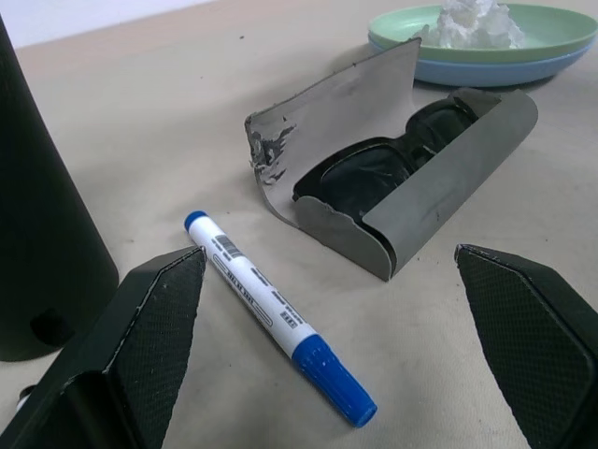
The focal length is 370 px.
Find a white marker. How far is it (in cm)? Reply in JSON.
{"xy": [297, 339], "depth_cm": 13.4}
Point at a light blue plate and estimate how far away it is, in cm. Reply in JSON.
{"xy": [439, 72], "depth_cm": 28.8}
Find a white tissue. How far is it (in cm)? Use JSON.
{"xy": [470, 23], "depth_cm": 30.0}
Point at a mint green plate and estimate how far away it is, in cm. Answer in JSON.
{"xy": [555, 32], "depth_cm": 33.4}
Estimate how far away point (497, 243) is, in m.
0.177
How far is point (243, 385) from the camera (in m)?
0.137
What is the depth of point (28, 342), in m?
0.148
